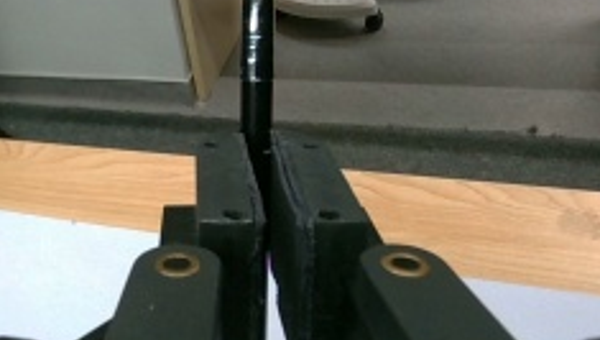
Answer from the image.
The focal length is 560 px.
Depth reading at the surface at (529, 100)? Report lengths in meters. 1.50 m.
How far is the surface at (67, 98) from where the picture was taken? Report lengths in meters. 1.60 m.
For this image, is the surface at (374, 62) less than 4 m away from the camera? Write 1 for yes and 0 for no. 1
